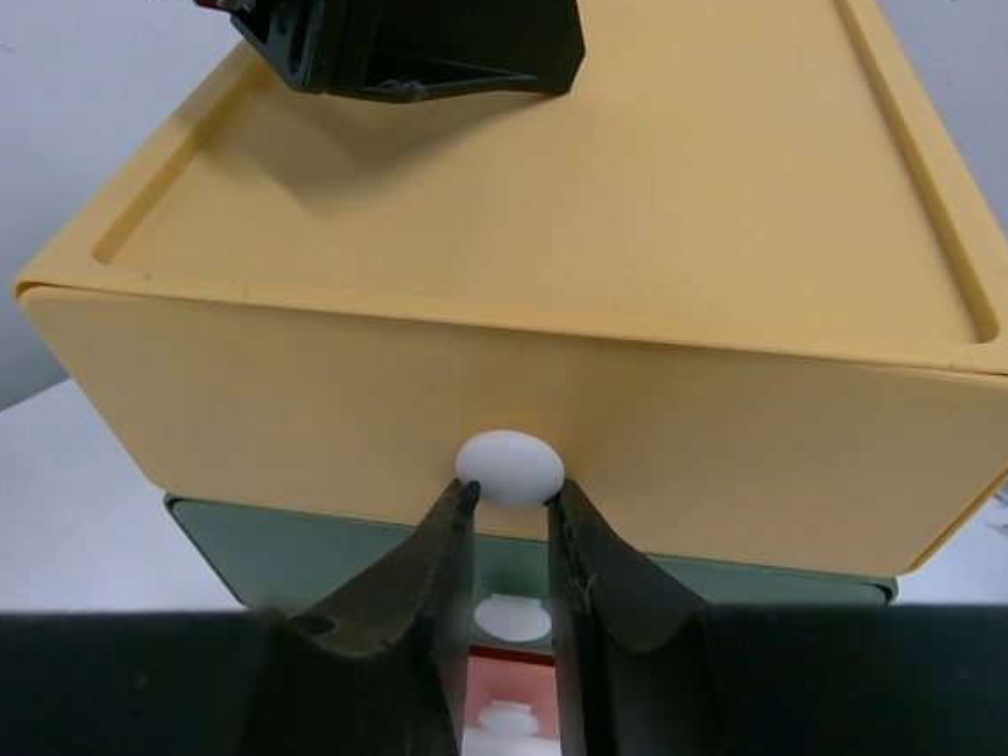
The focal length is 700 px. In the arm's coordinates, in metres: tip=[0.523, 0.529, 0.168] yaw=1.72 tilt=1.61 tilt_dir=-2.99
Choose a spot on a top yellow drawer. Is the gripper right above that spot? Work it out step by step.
Top yellow drawer: at (527, 402)
Where the gripper would land: (508, 496)
Offset right in the image ≈ 0.003 m
Offset up in the image ≈ 0.001 m
Image right, in the arm's axes = (cos(yaw), sin(yaw)) = (cos(1.72), sin(1.72)) = (-0.149, 0.989)
Image up, in the arm's axes = (-sin(yaw), cos(yaw)) = (-0.989, -0.149)
Move = offset right × image right + offset up × image up = 0.003 × (-0.149, 0.989) + 0.001 × (-0.989, -0.149) = (-0.001, 0.003) m
Target = tip + move = (0.523, 0.529) + (-0.001, 0.003) = (0.522, 0.532) m
Length of the move = √((-0.001)² + 0.003²) = 0.003 m
Lined up (within 0.02 m)? 0.003 < 0.02, so yes
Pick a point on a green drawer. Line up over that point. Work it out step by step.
Green drawer: at (300, 550)
Where the gripper would land: (508, 496)
Offset right in the image ≈ -0.056 m
Offset up in the image ≈ 0.011 m (measured parallel to the ground, though from here the point appears below the landing spot)
Image right, in the arm's axes = (cos(yaw), sin(yaw)) = (cos(1.72), sin(1.72)) = (-0.149, 0.989)
Image up, in the arm's axes = (-sin(yaw), cos(yaw)) = (-0.989, -0.149)
Move = offset right × image right + offset up × image up = -0.056 × (-0.149, 0.989) + 0.011 × (-0.989, -0.149) = (-0.003, -0.057) m
Target = tip + move = (0.523, 0.529) + (-0.003, -0.057) = (0.520, 0.472) m
Length of the move = √((-0.003)² + (-0.057)²) = 0.057 m
Lined up to begin with (within 0.02 m)? 0.057 ≥ 0.02, so no
